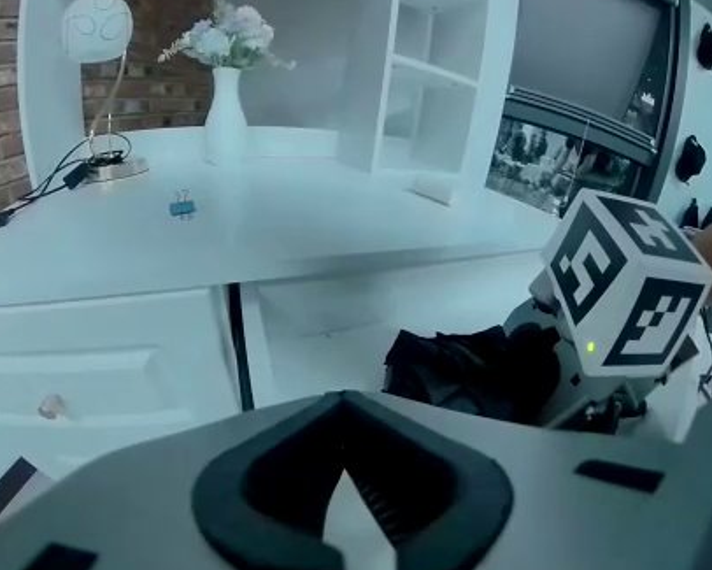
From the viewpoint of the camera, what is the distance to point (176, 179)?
1.195 ft

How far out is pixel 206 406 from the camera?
0.236 metres

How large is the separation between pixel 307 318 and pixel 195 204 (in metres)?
0.189

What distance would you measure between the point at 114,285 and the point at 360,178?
17.47 inches

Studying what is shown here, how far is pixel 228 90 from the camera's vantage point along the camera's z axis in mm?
412

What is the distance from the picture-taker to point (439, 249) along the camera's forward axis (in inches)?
9.80

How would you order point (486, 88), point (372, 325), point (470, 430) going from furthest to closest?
point (486, 88)
point (372, 325)
point (470, 430)

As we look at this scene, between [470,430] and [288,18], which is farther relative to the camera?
[288,18]

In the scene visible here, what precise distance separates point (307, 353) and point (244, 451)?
0.223m

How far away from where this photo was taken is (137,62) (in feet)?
1.634

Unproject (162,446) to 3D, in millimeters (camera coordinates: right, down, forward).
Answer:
(-60, 53, 66)

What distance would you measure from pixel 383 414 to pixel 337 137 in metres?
0.735

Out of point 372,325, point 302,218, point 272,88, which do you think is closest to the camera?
point 302,218

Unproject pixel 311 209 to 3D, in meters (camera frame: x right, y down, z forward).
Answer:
(-0.051, -0.087, 0.294)

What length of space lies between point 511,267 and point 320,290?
28.3 centimetres

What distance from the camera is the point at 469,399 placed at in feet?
0.513

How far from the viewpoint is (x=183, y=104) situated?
73.8 cm

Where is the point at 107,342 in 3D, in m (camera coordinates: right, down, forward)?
(-0.194, 0.051, 0.159)

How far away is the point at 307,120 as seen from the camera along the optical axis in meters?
0.826

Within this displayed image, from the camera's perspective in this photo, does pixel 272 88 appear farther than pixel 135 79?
Yes

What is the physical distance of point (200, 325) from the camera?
187mm

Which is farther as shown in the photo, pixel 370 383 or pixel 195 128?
pixel 195 128

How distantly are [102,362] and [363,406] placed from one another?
0.736ft
